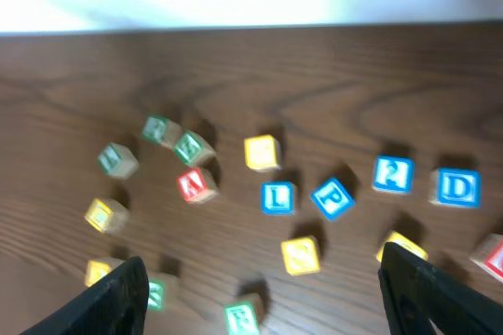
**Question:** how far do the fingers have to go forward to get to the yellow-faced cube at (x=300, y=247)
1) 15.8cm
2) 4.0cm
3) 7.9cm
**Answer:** 1

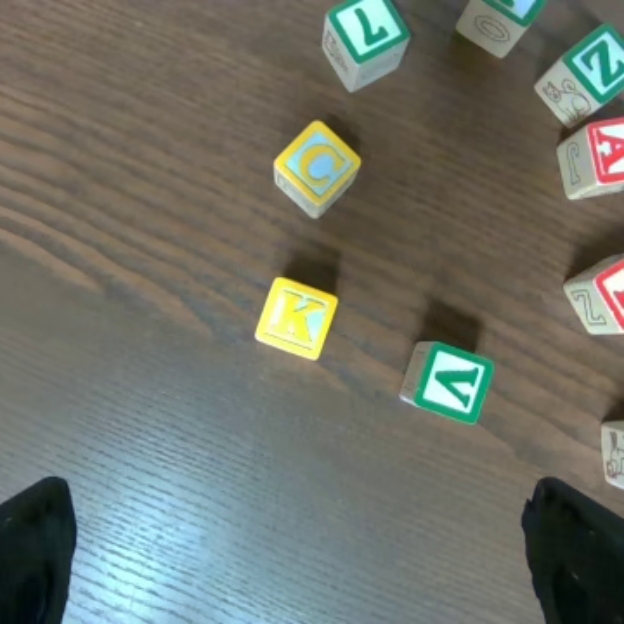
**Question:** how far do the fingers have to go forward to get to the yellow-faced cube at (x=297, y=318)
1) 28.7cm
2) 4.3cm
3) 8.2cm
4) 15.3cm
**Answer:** 4

